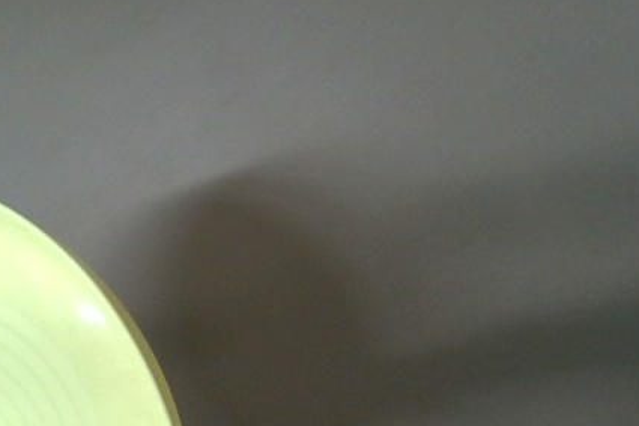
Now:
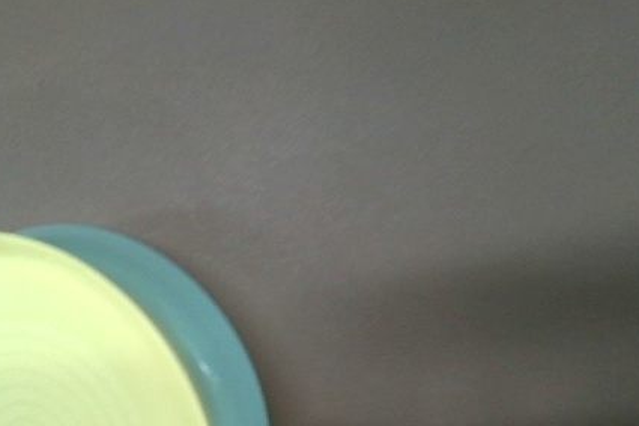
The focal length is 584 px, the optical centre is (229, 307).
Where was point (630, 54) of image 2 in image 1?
[172, 156]
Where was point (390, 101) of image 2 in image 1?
[62, 184]
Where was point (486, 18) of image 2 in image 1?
[101, 136]
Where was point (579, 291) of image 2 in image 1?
[172, 287]
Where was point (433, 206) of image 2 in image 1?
[95, 243]
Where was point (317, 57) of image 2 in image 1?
[21, 159]
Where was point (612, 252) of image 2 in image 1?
[183, 264]
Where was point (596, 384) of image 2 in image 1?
[190, 337]
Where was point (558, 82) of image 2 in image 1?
[142, 171]
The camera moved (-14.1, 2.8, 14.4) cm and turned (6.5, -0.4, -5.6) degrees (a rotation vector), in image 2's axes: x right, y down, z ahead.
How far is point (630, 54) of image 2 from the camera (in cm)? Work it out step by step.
Same point in image 1: (172, 156)
Lens distortion: small
Corrected for the turn = (172, 156) rotated by (-6.5, 0.4, 5.6) degrees = (189, 220)
Shift in x = 189 - 630 = -441 px
Pixels from centre = 189 - 229 = -40 px
Depth = (focal length × move right - pixels from centre × move ahead) / shift = (584 × (-14.1) - (-40) × 14.4) / (-441) = (-8234.4 - (-576)) / (-441) = -7658.4 / (-441) = 17.4 cm
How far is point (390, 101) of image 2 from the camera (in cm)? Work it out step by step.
Same point in image 1: (62, 184)
Lens distortion: small
Corrected for the turn = (62, 184) rotated by (-6.5, 0.4, 5.6) degrees = (79, 237)
Shift in x = 79 - 390 = -311 px
Pixels from centre = 79 - 229 = -150 px
Depth = (focal length × move right - pixels from centre × move ahead) / shift = (584 × (-14.1) - (-150) × 14.4) / (-311) = (-8234.4 - (-2160)) / (-311) = -6074.4 / (-311) = 19.5 cm
